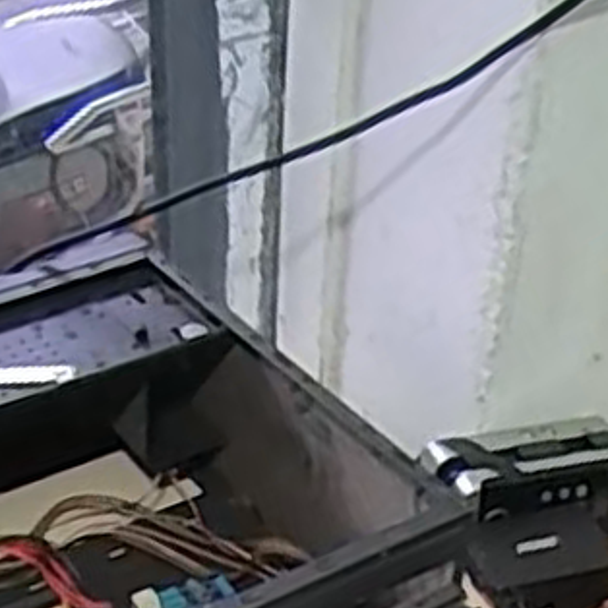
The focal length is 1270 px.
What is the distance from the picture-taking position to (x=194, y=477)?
3.236 ft

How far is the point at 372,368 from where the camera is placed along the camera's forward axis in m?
1.060

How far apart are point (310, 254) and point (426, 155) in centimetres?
18.5

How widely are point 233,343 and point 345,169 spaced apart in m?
0.182

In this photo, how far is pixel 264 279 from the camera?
1.127 meters

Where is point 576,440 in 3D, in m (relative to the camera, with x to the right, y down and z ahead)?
(0.196, 0.100, 0.939)

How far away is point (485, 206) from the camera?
883 millimetres

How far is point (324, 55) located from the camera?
3.206ft

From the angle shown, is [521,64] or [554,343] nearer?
[521,64]

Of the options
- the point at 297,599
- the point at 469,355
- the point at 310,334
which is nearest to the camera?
the point at 297,599

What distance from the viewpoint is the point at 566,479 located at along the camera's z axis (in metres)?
0.927

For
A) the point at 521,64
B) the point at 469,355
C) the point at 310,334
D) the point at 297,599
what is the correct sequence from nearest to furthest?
1. the point at 297,599
2. the point at 521,64
3. the point at 469,355
4. the point at 310,334

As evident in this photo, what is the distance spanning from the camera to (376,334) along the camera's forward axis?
1.051 m

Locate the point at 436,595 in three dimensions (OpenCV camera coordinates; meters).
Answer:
(0.079, 0.172, 0.749)

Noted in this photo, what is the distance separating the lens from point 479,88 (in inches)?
33.21

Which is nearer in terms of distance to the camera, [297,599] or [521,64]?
[297,599]

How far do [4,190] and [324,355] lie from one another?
1.041 m

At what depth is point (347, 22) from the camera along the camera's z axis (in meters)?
0.938

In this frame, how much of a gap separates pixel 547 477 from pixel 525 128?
0.829 feet

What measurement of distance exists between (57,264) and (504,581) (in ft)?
1.286

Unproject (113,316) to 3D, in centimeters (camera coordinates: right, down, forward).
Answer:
(-13.8, 0.9, 91.5)

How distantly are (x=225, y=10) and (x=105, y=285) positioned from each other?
22.3 cm
